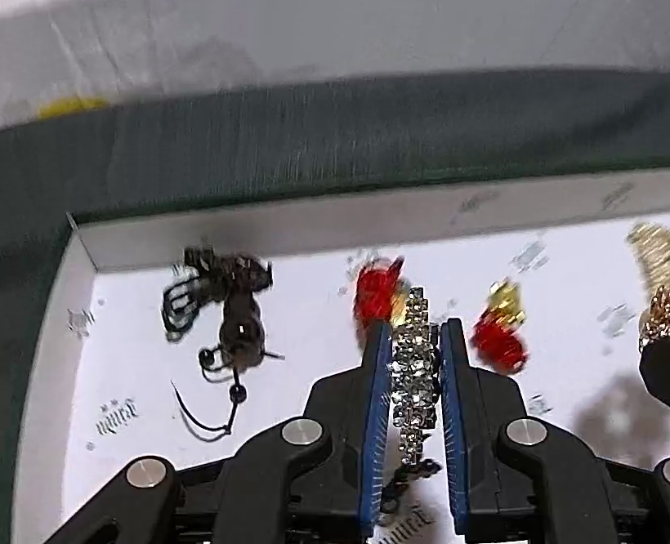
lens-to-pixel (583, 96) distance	307 millimeters.
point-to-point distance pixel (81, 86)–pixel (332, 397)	355 millimeters.
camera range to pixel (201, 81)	342 millimeters.
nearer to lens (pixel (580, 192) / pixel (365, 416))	Pixel (365, 416).
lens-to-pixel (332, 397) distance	96 millimeters.
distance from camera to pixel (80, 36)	323 millimeters.
